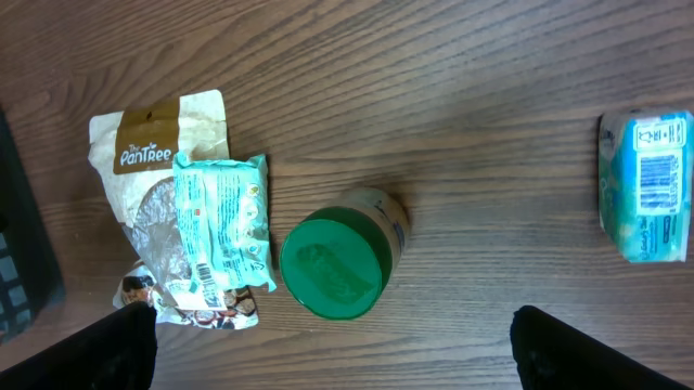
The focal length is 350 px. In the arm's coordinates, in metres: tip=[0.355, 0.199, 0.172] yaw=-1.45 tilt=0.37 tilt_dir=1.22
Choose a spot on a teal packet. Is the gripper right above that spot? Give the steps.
Teal packet: at (644, 139)
Going straight down, the gripper lands at: (425, 181)
Offset right in the image: about 0.106 m
Offset up in the image: about 0.042 m
Image right, in the arm's axes = (cos(yaw), sin(yaw)) = (cos(-1.45), sin(-1.45)) = (0.121, -0.993)
Image up, in the arm's axes = (-sin(yaw), cos(yaw)) = (0.993, 0.121)
Move = offset right * image right + offset up * image up = 0.106 * (0.121, -0.993) + 0.042 * (0.993, 0.121) = (0.055, -0.100) m
New position = tip + move = (0.355, 0.199) + (0.055, -0.100) = (0.410, 0.099) m
Distance to move = sqrt(0.055^2 + (-0.100)^2) = 0.114 m
Lined up (within 0.02 m)? 0.114 >= 0.02, so no
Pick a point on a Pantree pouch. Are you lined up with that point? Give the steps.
Pantree pouch: at (138, 137)
Going straight down, the gripper lands at: (425, 181)
Offset right in the image: about -0.258 m
Offset up in the image: about 0.025 m
Image right, in the arm's axes = (cos(yaw), sin(yaw)) = (cos(-1.45), sin(-1.45)) = (0.121, -0.993)
Image up, in the arm's axes = (-sin(yaw), cos(yaw)) = (0.993, 0.121)
Move = offset right * image right + offset up * image up = -0.258 * (0.121, -0.993) + 0.025 * (0.993, 0.121) = (-0.006, 0.259) m
New position = tip + move = (0.355, 0.199) + (-0.006, 0.259) = (0.349, 0.458) m
Distance to move = sqrt((-0.006)^2 + 0.259^2) = 0.259 m
Lined up (within 0.02 m)? 0.259 >= 0.02, so no
